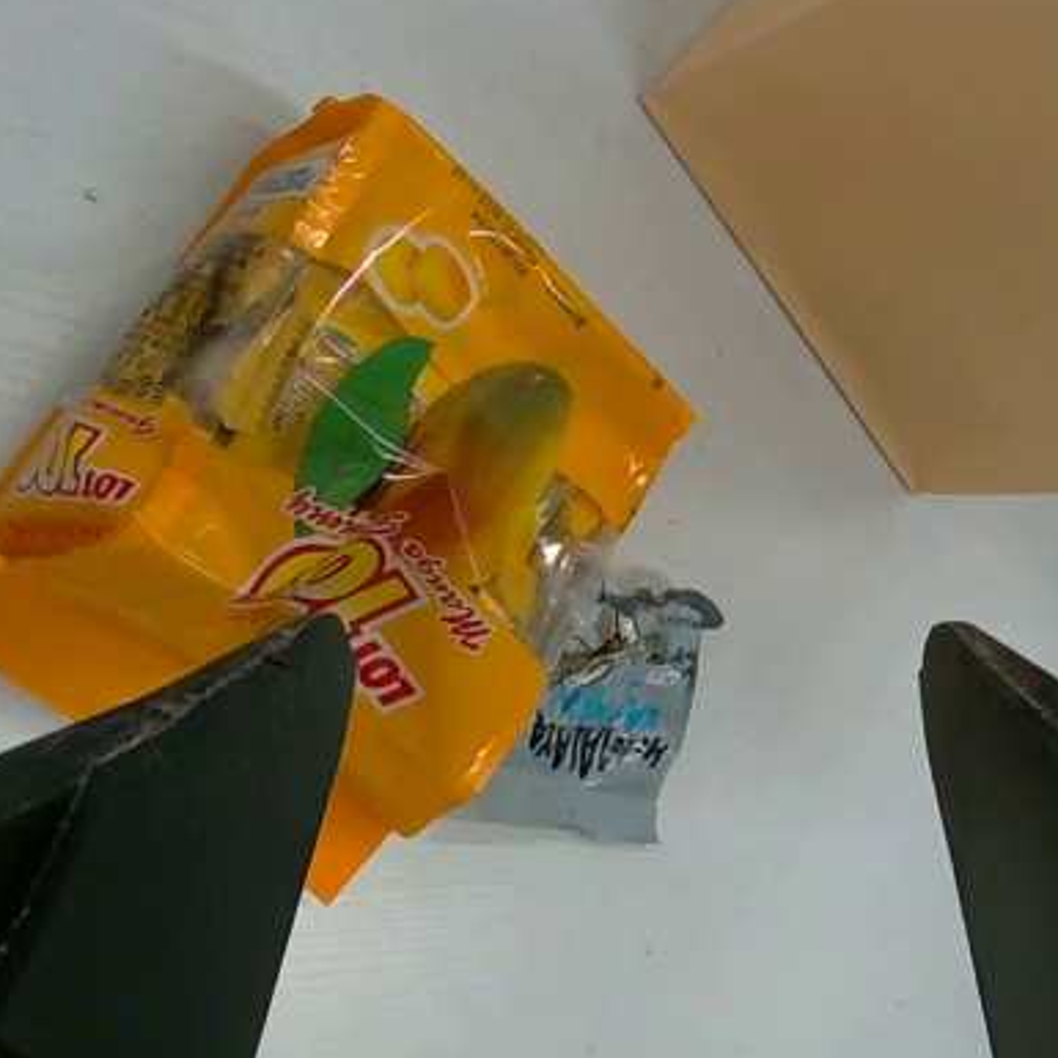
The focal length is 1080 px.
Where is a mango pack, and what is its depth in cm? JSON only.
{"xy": [333, 539], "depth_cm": 24.1}
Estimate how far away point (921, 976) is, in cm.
48.6
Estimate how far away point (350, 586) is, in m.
0.265
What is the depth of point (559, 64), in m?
0.368
